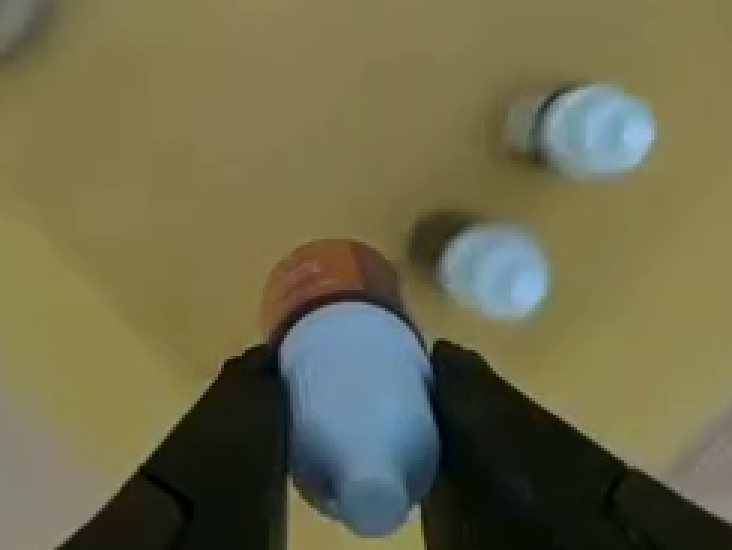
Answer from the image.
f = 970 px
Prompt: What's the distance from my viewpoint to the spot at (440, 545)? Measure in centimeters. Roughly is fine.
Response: 9 centimeters from the camera.

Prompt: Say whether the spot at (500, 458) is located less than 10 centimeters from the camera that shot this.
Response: Yes

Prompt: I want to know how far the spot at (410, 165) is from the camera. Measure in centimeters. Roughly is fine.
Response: About 22 centimeters from the camera.

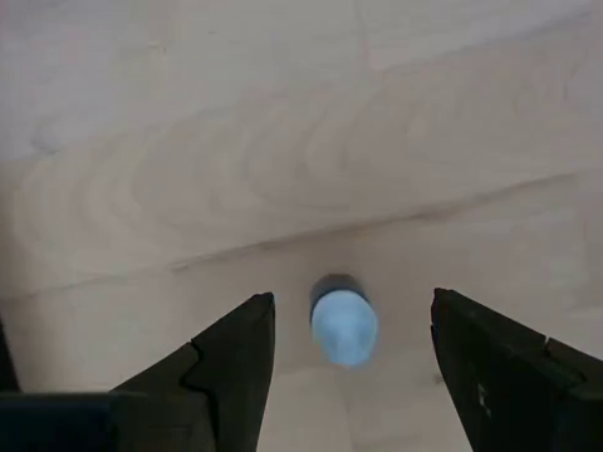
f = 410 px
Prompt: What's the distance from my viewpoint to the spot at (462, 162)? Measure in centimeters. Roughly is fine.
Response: 13 centimeters from the camera.

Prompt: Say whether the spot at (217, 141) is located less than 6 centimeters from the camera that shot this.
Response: No

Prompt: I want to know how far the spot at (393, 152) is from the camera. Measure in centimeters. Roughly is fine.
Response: About 14 centimeters from the camera.

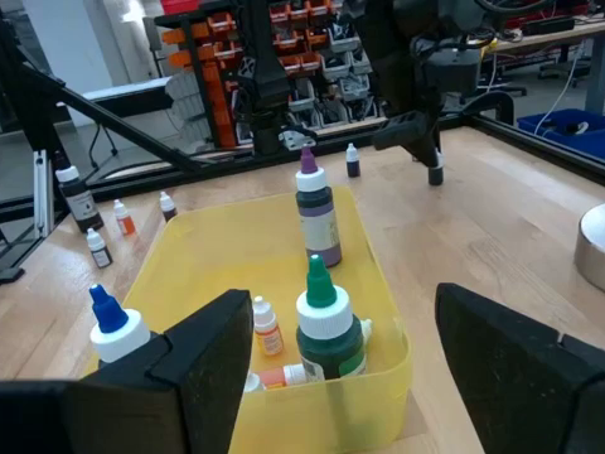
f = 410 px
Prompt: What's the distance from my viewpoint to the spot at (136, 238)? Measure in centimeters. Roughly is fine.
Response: 55 centimeters from the camera.

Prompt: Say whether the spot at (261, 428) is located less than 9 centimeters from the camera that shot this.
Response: No

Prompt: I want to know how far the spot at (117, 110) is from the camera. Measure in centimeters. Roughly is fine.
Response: About 352 centimeters from the camera.

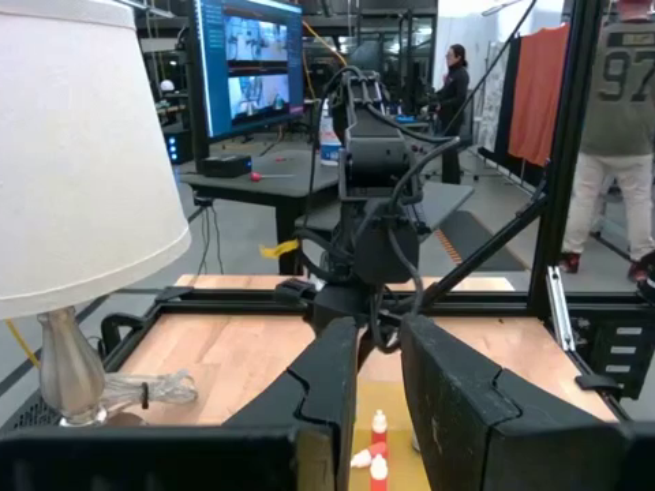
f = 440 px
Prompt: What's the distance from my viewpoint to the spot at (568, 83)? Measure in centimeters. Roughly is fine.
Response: 66 centimeters from the camera.

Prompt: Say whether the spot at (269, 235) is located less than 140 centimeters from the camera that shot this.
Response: No

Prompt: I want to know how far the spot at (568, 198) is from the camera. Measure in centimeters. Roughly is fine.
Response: About 73 centimeters from the camera.

